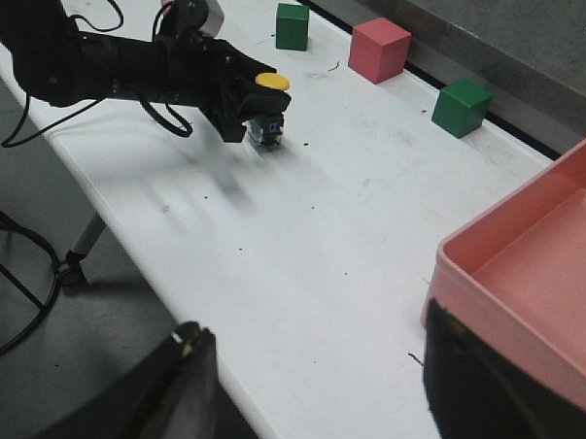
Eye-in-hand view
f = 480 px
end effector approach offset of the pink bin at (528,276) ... 33.4 centimetres.
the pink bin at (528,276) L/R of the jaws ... Right.
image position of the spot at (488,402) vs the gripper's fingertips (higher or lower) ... Lower.
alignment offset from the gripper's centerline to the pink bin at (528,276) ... 21.4 centimetres to the right, 14.8 centimetres down.
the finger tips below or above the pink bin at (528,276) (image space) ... Below.
